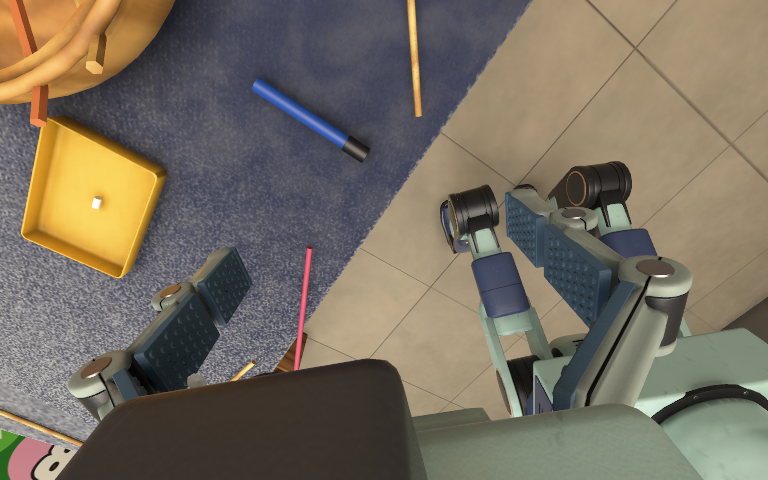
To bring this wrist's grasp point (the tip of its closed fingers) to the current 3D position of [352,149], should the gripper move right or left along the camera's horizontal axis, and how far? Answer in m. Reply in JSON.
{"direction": "left", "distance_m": 0.029}

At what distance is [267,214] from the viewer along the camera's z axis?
429 millimetres

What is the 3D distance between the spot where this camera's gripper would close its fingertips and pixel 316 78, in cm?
26.5

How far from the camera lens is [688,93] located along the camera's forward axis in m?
1.026

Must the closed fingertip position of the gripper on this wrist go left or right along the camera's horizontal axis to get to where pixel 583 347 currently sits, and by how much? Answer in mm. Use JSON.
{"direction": "right", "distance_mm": 52}

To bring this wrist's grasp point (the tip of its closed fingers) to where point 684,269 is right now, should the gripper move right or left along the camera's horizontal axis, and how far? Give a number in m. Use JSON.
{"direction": "right", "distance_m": 0.087}

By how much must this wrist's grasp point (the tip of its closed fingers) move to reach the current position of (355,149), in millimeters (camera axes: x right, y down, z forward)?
(-26, -103, 202)

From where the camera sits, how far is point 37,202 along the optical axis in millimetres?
403

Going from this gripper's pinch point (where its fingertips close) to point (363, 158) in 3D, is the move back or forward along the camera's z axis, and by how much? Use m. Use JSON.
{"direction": "forward", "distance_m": 0.207}

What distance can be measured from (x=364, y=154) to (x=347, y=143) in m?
0.022

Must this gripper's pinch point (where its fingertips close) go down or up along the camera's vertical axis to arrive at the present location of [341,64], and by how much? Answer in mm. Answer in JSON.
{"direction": "up", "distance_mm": 188}

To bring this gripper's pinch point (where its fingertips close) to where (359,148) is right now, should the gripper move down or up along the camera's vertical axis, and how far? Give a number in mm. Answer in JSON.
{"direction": "up", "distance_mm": 104}

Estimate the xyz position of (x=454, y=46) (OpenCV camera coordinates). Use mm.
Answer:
(74, -204, 348)

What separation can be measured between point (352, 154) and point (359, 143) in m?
0.015

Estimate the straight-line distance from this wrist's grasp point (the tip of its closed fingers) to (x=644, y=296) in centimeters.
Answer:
11.5

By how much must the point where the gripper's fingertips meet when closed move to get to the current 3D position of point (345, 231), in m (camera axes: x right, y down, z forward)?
(-0.045, -0.012, 0.270)

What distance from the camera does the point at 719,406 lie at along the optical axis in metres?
0.353

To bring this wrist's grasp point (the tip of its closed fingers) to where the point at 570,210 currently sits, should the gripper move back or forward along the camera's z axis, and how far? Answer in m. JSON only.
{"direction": "back", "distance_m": 0.044}

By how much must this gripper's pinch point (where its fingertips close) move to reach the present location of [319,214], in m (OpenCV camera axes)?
(-0.077, -0.033, 0.259)

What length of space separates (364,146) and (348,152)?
20 mm
